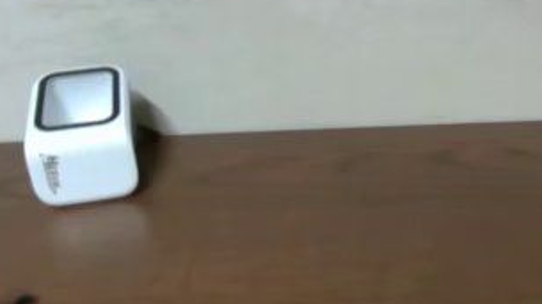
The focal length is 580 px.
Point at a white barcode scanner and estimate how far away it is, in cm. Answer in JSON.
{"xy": [80, 160], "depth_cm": 47.6}
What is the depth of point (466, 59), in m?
0.560
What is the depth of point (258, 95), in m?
0.586
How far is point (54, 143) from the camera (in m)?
0.466
